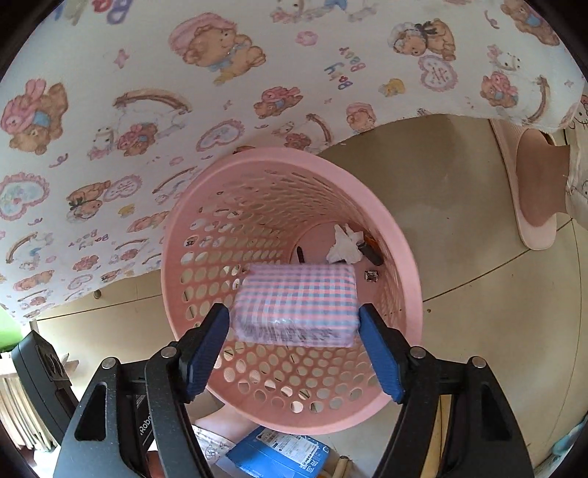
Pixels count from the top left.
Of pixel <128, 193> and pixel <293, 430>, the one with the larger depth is pixel <293, 430>.
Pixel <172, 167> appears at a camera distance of 13.1 centimeters.
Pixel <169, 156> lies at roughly 11.7 centimeters from the camera.
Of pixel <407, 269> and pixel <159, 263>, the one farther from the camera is pixel <159, 263>.
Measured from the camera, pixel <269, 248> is 34.3 centimeters away.
